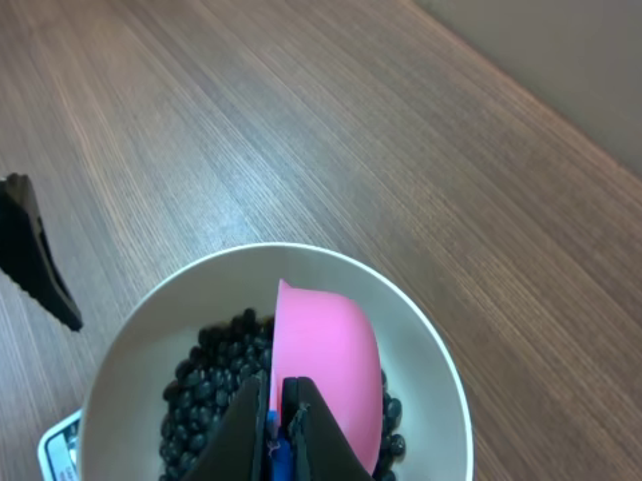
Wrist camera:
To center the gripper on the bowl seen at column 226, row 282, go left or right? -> left
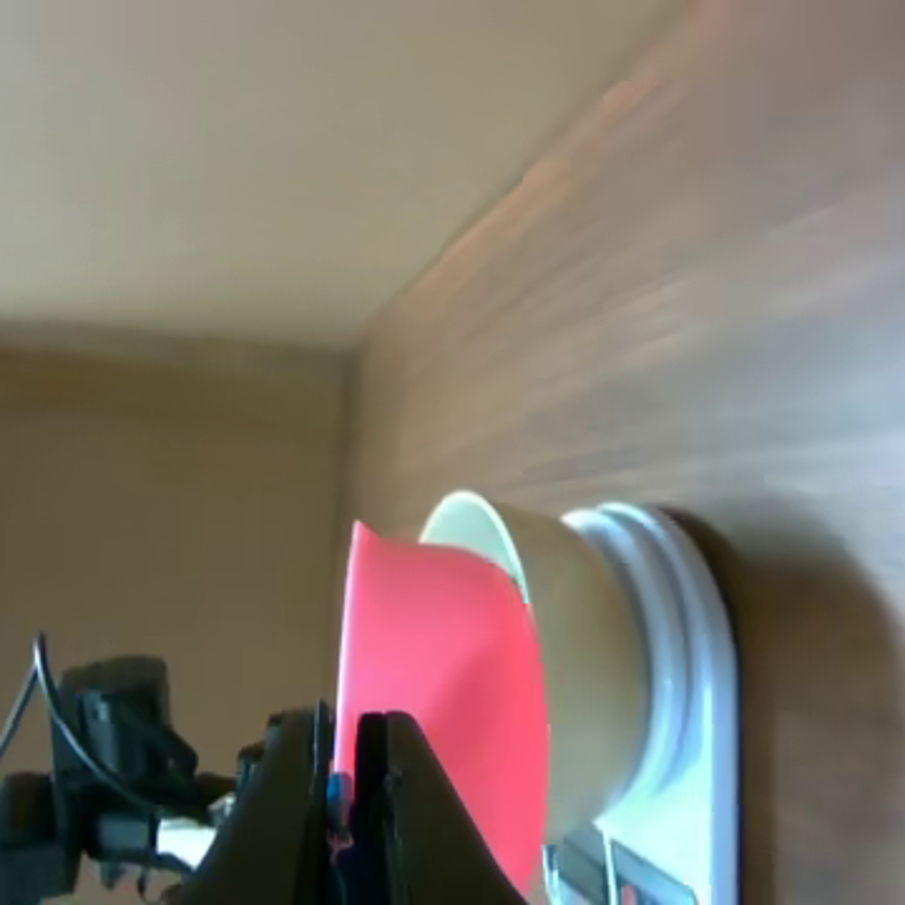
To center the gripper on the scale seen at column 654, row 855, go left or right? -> right
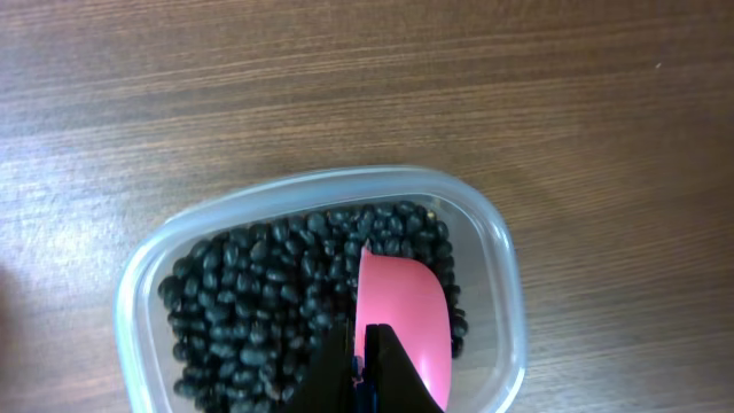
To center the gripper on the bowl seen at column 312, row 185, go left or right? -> left
